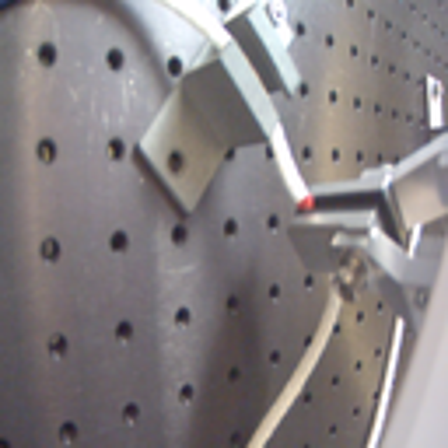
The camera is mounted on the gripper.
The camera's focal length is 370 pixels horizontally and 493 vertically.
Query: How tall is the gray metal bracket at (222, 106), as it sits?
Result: about 1.1 inches
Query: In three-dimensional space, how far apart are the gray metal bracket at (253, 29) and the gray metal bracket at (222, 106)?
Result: about 0.9 inches
